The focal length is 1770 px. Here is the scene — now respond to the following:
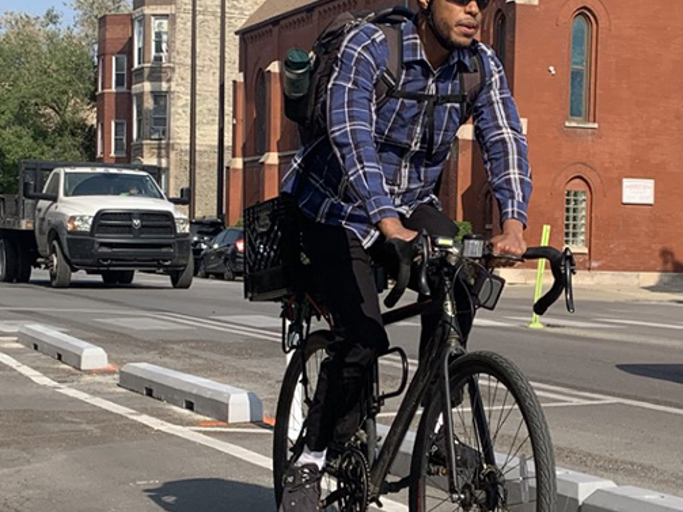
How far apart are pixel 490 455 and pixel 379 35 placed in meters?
1.29

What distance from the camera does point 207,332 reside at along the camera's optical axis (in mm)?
17576

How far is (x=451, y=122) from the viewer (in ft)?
17.1

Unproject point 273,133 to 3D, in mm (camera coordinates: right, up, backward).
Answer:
(-2346, 4253, -61870)

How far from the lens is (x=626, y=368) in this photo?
43.9ft

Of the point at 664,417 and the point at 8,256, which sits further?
the point at 8,256

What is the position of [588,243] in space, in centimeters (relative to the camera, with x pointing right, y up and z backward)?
(627, 31, -4468)

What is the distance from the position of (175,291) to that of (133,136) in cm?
5188

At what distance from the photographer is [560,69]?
4417 centimetres

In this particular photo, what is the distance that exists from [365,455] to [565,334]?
514 inches

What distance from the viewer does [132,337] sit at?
16.9m

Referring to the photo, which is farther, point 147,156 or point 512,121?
point 147,156

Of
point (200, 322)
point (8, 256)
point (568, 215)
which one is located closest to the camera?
point (200, 322)

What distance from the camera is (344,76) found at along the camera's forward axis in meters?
4.96

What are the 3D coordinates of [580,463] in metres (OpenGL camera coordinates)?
(1.10, -0.96, -8.14)

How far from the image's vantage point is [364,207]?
4.93 meters

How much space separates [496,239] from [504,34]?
40.4 m

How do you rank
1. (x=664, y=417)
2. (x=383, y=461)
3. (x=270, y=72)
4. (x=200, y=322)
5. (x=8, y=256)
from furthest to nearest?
(x=270, y=72) > (x=8, y=256) > (x=200, y=322) > (x=664, y=417) > (x=383, y=461)

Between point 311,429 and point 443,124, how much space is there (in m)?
0.99

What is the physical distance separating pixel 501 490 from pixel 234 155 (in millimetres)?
62247

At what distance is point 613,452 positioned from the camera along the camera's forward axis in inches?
334

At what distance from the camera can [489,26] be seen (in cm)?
4622

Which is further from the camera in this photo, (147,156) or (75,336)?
(147,156)
